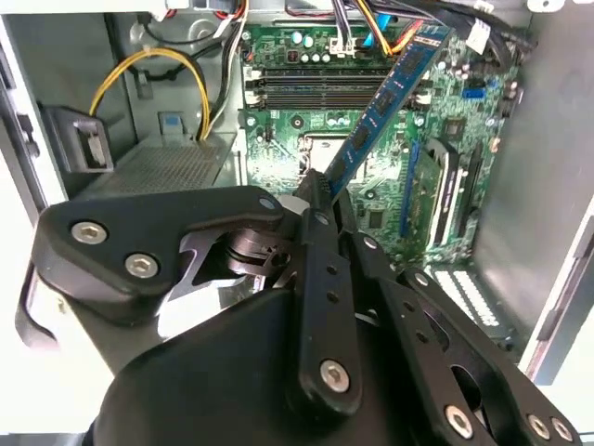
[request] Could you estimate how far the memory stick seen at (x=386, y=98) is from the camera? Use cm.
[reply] roughly 15.1 cm
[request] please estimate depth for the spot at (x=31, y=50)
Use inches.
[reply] roughly 7.5 in
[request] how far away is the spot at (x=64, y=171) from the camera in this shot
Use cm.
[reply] roughly 21.4 cm
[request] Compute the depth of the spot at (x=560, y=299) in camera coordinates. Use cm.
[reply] roughly 25.1 cm
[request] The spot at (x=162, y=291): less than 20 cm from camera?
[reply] yep
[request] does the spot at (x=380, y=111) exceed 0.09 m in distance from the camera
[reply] yep
